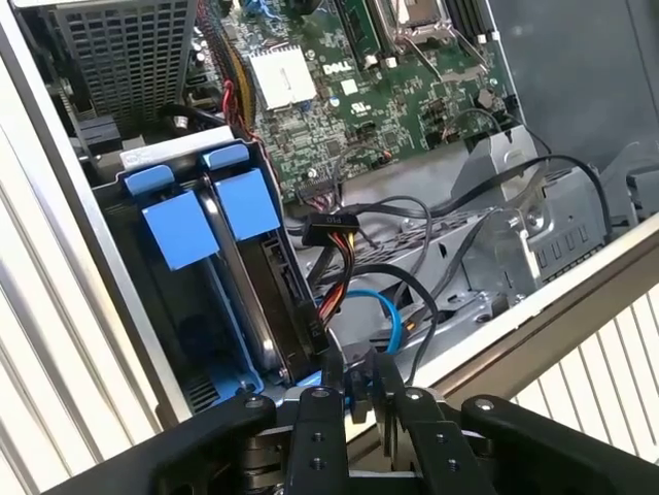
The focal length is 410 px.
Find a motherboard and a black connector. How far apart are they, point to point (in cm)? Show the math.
Motherboard: pixel (351, 108), depth ≈ 35.2 cm
Black connector: pixel (321, 224), depth ≈ 17.9 cm
Gap in the image plane ≈ 11.4 cm
Depth gap = 35.2 − 17.9 = 17.3 cm
Distance = √(gap in the image plane² + depth gap²) = √(11.4² + 17.3²) = 20.7 cm
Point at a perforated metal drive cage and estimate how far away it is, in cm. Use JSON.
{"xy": [129, 46], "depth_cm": 17.9}
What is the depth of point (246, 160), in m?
0.172
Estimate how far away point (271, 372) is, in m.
0.193
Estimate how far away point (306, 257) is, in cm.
33.8
